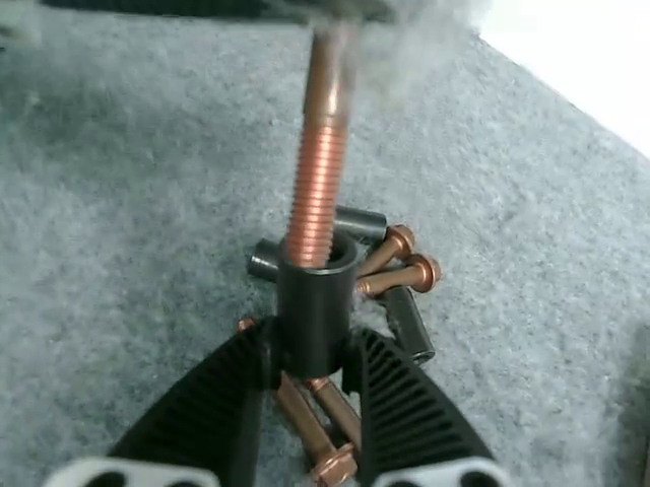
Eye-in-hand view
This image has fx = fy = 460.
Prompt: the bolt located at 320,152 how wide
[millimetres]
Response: 10 millimetres

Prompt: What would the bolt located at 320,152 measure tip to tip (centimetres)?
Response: 5.1 centimetres

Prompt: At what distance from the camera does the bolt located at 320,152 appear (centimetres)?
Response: 10.3 centimetres

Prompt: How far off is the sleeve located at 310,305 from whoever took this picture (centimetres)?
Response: 10.9 centimetres

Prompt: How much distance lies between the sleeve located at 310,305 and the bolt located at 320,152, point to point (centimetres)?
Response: 3.6 centimetres

